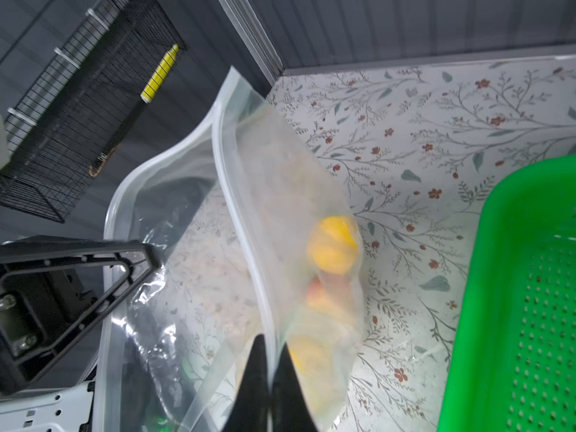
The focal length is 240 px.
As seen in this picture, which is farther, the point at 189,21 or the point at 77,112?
the point at 189,21

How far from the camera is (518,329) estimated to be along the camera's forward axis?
0.911 ft

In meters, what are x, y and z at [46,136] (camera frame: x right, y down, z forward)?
(-0.456, -0.140, 0.421)

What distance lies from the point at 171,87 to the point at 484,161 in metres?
0.638

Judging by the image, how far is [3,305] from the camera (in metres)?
0.107

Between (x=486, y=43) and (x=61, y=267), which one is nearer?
(x=61, y=267)

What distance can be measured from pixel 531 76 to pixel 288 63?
561 mm

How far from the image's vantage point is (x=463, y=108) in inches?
16.05

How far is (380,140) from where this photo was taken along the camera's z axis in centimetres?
45.9

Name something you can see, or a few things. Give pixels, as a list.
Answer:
- stiffer zipper (219, 157)

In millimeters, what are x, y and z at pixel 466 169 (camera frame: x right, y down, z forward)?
(256, -64, 369)

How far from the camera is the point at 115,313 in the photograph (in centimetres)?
14.4

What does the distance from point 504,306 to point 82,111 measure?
0.717 meters

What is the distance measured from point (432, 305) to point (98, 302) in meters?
0.352

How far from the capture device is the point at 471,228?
0.337 metres

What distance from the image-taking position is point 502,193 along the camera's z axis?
0.253 m

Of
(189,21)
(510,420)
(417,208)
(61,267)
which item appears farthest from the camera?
(189,21)

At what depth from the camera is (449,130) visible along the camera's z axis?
403 millimetres
